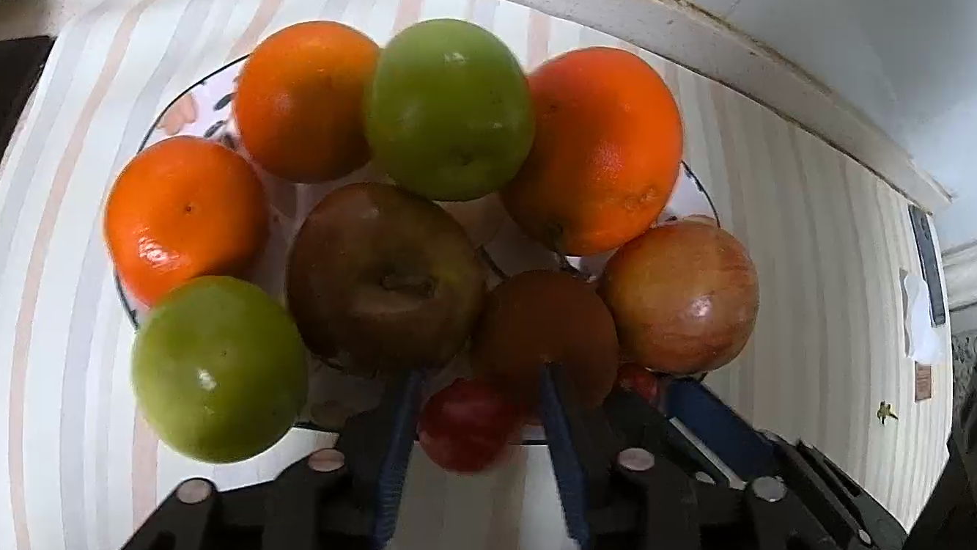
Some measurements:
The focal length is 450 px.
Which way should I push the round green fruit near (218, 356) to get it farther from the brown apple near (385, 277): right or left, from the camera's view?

Left

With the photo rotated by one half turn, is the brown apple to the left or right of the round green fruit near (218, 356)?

Left

